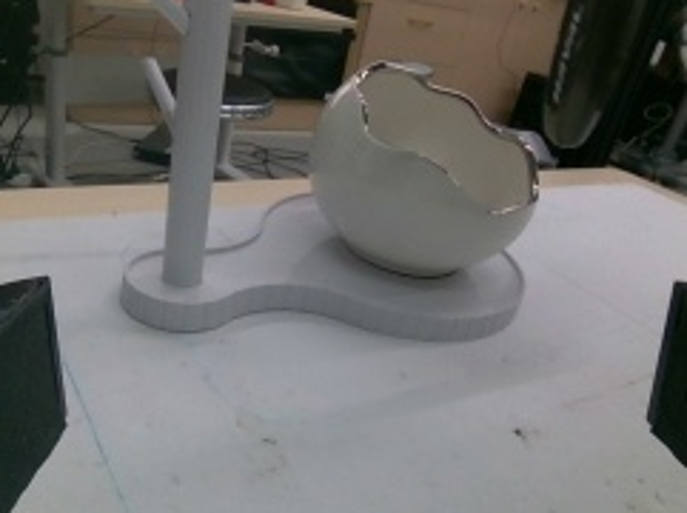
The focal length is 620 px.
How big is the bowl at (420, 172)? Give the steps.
Actual span ≈ 12.3 cm
Edges: (324, 113), (507, 243)
Span in pixels = √((507 − 324)² + (243 − 113)²) = 224 px
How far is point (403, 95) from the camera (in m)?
0.385
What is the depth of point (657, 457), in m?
0.283
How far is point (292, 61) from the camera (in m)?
2.679
